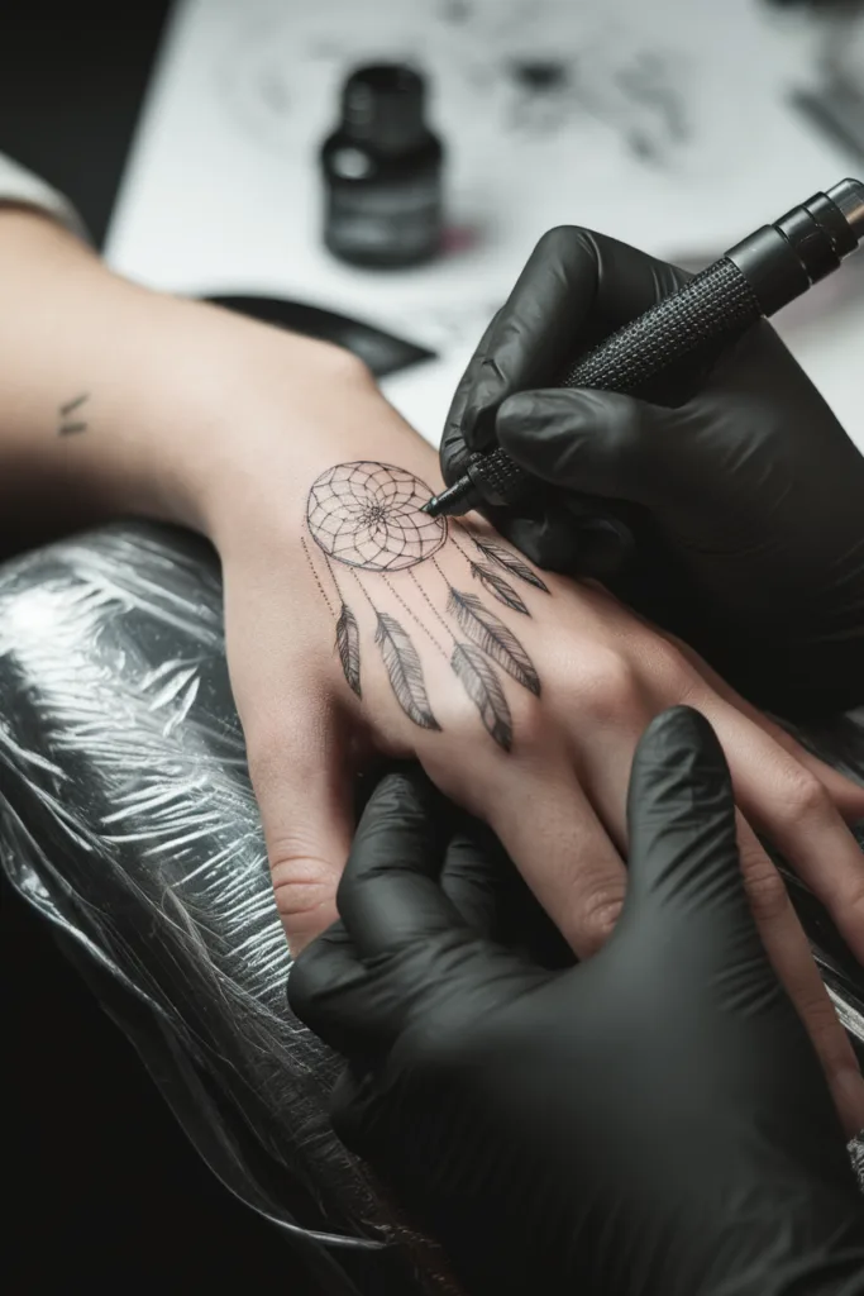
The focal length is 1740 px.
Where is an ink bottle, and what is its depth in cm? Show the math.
Location: (383, 172)
Edge pixels: (383, 63), (383, 266)
Size in the image = 266 - 63 = 203 px
Actual size: about 7.5 cm
Distance = focal length * actual size / size in the image = 1740 * 7.5 / 203 = 64.3 cm
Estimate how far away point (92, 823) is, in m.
0.444
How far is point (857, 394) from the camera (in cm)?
58.4
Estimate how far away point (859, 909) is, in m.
0.415
